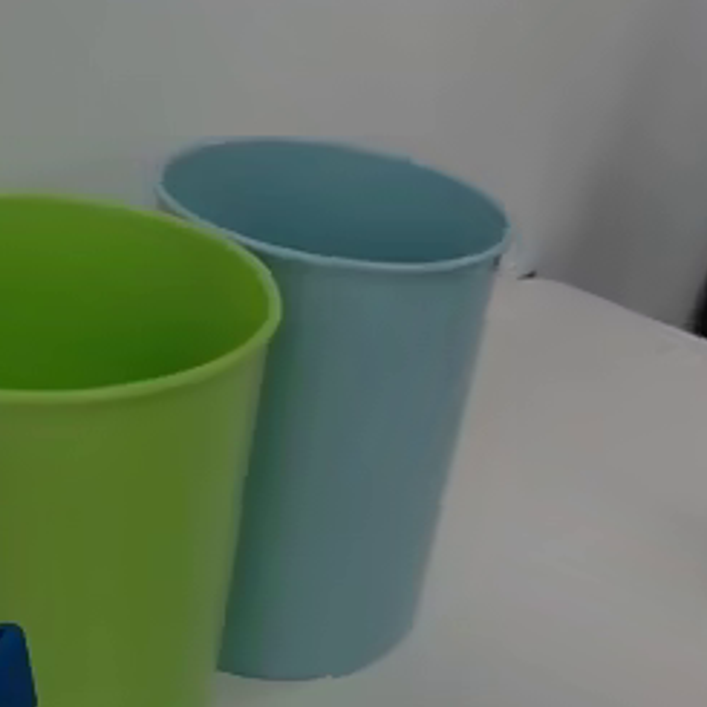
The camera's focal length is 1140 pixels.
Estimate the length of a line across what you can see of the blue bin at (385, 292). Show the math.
Actual size: about 25.6 cm
Edge pixels: (324, 145), (392, 645)
Size in the image = sqrt((392 - 324)^2 + (645 - 145)^2) = 505 px
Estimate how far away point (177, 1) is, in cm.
57.8
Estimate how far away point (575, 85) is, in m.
1.025
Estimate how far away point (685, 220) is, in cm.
145.6
